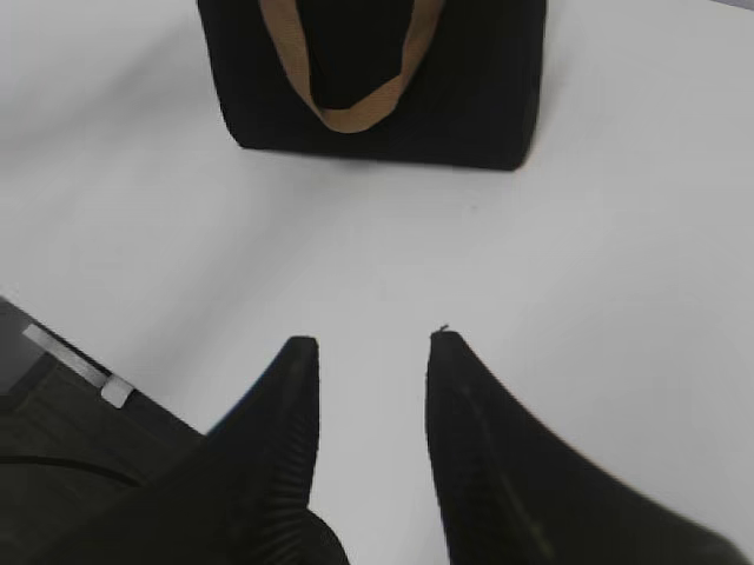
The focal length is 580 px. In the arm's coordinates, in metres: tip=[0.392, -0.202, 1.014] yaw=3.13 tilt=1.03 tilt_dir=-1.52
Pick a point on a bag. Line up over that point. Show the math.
Bag: pixel (471, 84)
Spot straight below the gripper: (413, 552)
Error right in the picture ≈ 0.058 m
Error up in the picture ≈ 0.281 m
Picture right, in the arm's axes = (cos(yaw), sin(yaw)) = (cos(3.13), sin(3.13)) = (-1.000, 0.012)
Picture up, in the arm's axes = (-sin(yaw), cos(yaw)) = (-0.012, -1.000)
Move = error right × picture right + error up × picture up = 0.058 × (-1.000, 0.012) + 0.281 × (-0.012, -1.000) = (-0.061, -0.280) m
New position = tip + move = (0.392, -0.202) + (-0.061, -0.280) = (0.331, -0.482) m
Length of the move = √((-0.061)² + (-0.280)²) = 0.287 m
Lined up before moving (within 0.02 m)? 0.287 ≥ 0.02, so no
